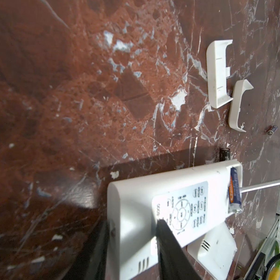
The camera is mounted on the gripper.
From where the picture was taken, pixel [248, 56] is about 219 mm away.
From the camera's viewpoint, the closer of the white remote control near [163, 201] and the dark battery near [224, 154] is the white remote control.
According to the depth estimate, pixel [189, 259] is 174 mm from the camera.
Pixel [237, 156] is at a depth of 237 mm.
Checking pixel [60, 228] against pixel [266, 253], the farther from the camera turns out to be pixel [266, 253].
